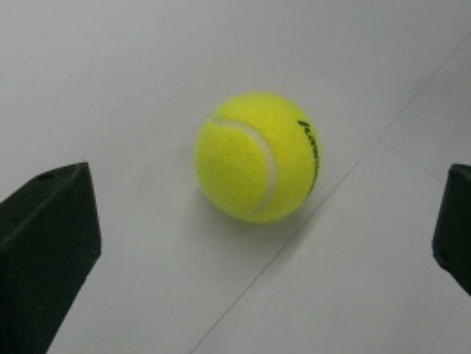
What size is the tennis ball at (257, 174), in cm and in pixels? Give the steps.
Actual size ≈ 6.2 cm
Edge pixels: (257, 93), (257, 221)
Size in the image = 221 − 93 = 128 px
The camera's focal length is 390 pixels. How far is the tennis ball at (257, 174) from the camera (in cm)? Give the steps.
Distance = focal length × actual size ÷ size in the image = 390 × 6.2 ÷ 128 = 18.9 cm
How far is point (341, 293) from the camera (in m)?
0.209
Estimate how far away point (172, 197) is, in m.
0.229
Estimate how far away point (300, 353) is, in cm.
19.1
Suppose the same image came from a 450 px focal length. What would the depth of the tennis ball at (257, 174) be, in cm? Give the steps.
Distance = focal length × actual size ÷ size in the image = 450 × 6.2 ÷ 128 = 21.8 cm
